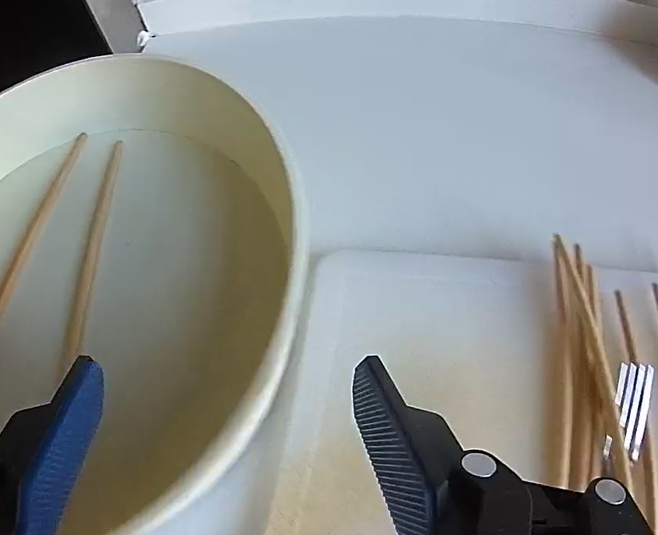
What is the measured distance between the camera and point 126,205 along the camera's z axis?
0.858ft

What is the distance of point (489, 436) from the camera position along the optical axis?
19.9 cm

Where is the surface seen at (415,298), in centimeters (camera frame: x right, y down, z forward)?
(4.3, 1.5, 23.6)

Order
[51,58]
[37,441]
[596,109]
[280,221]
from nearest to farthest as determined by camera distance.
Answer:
1. [37,441]
2. [280,221]
3. [596,109]
4. [51,58]

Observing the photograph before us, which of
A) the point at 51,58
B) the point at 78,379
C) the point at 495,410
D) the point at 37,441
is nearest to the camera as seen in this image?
the point at 37,441

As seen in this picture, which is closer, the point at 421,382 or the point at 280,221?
the point at 421,382

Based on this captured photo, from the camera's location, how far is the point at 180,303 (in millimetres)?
229

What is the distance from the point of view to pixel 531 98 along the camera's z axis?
315mm

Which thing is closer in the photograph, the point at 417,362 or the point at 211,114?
the point at 417,362

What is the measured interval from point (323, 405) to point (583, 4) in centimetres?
39.5

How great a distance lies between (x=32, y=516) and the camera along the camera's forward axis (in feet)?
0.191

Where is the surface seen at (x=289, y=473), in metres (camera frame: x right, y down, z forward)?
(-0.014, 0.090, 0.197)

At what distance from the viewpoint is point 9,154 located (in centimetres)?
27.8

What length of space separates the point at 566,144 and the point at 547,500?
0.909 feet

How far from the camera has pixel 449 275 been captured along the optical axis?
0.241 meters

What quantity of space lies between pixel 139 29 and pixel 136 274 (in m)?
0.280

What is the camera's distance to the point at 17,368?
214 mm

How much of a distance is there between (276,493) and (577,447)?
13.8 centimetres

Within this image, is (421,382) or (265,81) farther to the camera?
(265,81)

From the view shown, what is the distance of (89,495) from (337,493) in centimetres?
11.2

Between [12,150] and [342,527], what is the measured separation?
12.41 inches

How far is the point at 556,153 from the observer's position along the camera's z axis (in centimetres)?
28.7

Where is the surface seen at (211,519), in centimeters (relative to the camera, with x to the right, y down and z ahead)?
(-4.9, 11.6, 19.4)
